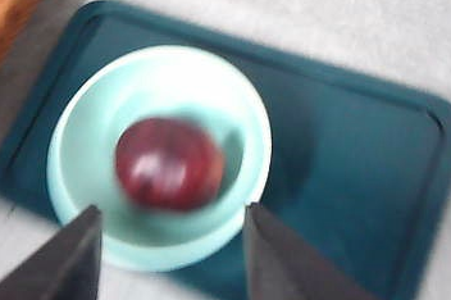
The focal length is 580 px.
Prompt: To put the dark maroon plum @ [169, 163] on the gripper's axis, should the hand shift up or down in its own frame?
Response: down

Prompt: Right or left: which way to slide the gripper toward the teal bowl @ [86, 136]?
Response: left

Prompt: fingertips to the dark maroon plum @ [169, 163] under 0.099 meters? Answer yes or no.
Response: no

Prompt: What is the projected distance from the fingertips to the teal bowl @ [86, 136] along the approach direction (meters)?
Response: 0.20 meters

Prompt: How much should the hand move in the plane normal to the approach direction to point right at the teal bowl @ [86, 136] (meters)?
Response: left by 0.05 meters / down by 0.08 meters

